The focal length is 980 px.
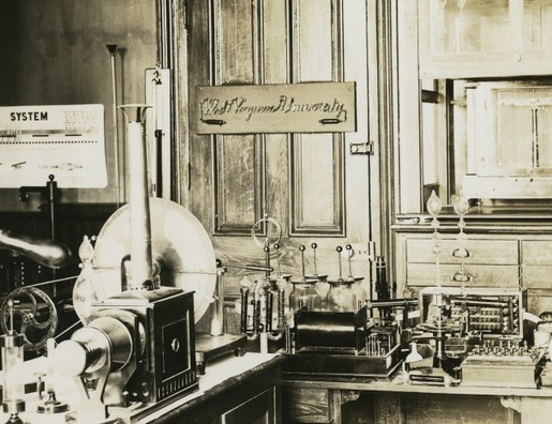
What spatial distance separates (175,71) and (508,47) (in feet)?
6.30

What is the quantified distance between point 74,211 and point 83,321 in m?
2.81

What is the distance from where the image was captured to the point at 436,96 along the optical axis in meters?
4.99

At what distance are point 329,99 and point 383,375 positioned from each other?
183 centimetres

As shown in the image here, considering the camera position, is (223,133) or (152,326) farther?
(223,133)

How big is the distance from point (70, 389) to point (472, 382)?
4.83 ft

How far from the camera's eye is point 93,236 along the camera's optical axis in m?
5.84

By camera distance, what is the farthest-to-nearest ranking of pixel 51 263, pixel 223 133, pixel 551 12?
1. pixel 223 133
2. pixel 551 12
3. pixel 51 263

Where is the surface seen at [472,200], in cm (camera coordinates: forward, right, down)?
(500, 101, -6)

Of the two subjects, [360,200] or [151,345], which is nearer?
[151,345]

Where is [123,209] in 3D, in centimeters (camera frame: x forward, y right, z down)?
(329, -51, -1)

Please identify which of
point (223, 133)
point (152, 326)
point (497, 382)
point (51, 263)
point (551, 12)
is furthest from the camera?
point (223, 133)

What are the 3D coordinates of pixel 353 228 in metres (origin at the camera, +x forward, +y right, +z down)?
(5.12, 0.41, 0.09)

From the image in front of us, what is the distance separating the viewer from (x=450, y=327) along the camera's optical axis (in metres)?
3.93

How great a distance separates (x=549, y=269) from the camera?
458cm

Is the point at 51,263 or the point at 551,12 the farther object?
the point at 551,12

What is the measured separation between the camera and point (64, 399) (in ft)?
9.49

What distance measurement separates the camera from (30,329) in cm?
298

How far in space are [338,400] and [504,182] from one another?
1520mm

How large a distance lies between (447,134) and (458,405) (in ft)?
4.51

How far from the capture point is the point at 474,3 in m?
4.63

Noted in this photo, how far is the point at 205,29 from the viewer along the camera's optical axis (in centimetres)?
536

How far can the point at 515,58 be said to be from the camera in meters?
4.36
